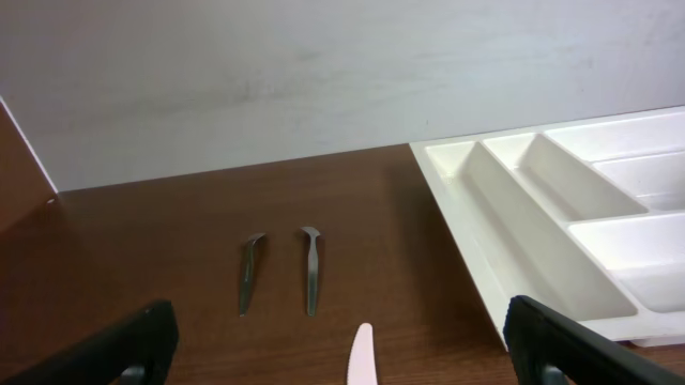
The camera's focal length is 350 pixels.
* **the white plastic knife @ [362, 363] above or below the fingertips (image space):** below
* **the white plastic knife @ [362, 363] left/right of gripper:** right
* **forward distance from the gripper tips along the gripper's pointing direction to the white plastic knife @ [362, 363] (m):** 0.111
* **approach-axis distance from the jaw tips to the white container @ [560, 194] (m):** 0.298
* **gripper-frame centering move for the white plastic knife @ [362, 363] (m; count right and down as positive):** 0.015, 0.162
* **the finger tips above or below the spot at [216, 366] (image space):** above
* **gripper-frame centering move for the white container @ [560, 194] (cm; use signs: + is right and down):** 25.7, 10.9
